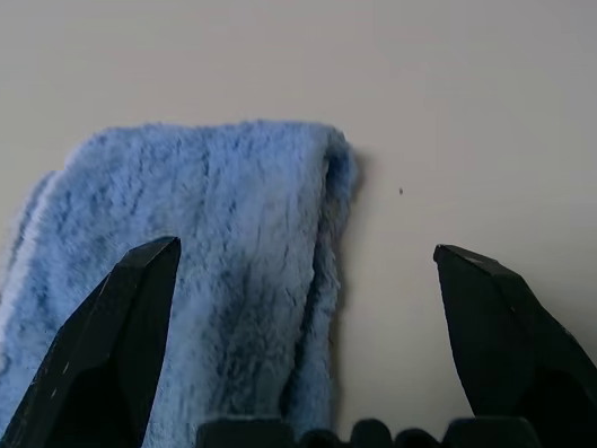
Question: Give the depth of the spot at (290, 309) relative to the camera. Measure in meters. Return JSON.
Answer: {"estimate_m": 0.144}

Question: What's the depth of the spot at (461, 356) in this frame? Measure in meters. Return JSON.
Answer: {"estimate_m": 0.109}

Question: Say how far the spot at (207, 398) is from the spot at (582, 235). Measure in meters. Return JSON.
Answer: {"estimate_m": 0.130}

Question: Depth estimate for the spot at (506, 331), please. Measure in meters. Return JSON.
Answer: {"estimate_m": 0.091}

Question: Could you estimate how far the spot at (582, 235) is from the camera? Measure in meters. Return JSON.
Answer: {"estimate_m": 0.146}

